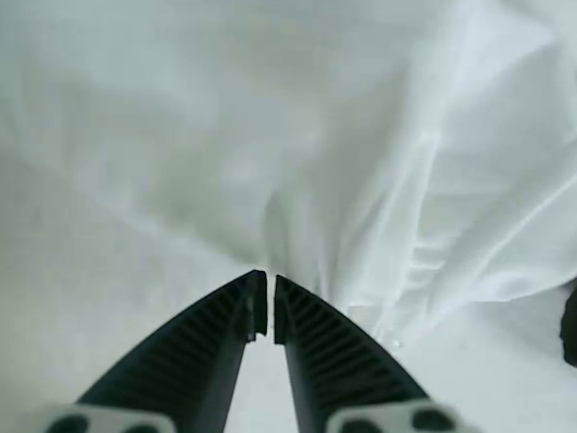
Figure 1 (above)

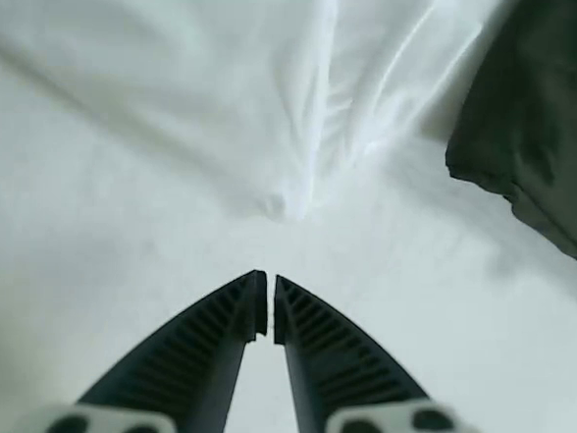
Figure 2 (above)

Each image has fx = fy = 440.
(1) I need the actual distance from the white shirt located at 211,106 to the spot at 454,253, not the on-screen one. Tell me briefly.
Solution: 126 mm or so.
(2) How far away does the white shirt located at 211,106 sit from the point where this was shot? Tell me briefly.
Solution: The depth is 177 mm.
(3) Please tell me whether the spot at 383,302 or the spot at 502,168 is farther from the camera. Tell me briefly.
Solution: I'd go with the spot at 383,302.
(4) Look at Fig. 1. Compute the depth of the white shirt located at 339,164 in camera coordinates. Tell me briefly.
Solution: 140 mm, roughly.
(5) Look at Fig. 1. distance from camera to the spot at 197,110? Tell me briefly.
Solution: Maybe 135 mm.
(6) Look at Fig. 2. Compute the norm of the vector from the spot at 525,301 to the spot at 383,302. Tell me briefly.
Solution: Roughly 70 mm.
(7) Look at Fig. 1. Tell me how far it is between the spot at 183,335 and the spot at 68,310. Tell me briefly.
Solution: Best guess: 90 mm.
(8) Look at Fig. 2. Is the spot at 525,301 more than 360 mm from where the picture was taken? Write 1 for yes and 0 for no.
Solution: 0
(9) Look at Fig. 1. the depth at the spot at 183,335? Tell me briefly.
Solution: Roughly 103 mm from the viewpoint.
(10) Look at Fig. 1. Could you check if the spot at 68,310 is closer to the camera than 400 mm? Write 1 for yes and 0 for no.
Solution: 1
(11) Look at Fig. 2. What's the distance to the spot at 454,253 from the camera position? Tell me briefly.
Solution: 203 mm or so.
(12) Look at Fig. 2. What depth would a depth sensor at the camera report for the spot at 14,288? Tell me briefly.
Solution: 188 mm.
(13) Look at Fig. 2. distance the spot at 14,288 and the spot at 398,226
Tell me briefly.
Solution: ~168 mm
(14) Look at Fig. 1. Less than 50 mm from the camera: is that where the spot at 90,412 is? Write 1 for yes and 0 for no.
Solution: 0
